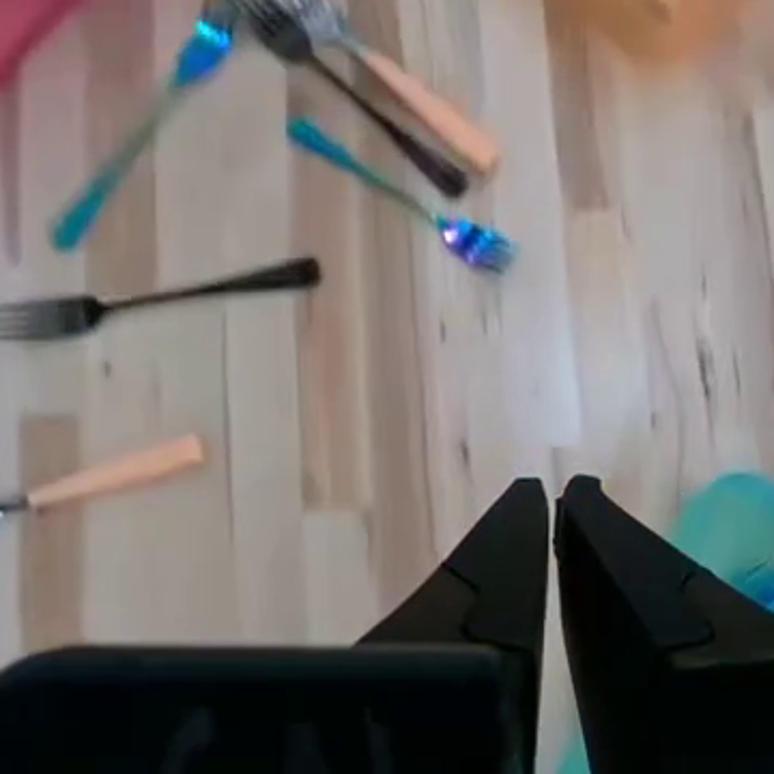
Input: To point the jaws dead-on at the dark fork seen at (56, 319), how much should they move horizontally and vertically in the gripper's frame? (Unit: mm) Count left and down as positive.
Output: [280, 56]
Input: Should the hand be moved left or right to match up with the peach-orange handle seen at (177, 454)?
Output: left
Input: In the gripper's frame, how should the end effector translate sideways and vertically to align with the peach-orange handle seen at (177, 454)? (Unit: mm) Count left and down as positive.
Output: [196, 129]
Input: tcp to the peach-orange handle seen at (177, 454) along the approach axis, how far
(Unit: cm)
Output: 28.5
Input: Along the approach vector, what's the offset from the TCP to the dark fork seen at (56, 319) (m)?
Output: 0.330
